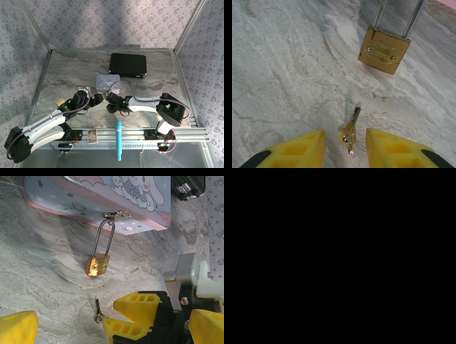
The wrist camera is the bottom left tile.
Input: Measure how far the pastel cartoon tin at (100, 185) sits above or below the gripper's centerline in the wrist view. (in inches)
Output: 2.7 inches up
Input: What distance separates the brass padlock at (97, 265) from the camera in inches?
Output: 7.9 inches
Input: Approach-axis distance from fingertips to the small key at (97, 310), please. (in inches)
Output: 3.9 inches
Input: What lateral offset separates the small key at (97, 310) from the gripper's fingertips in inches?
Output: 0.8 inches to the left
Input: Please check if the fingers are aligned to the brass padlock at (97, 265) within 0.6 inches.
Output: no
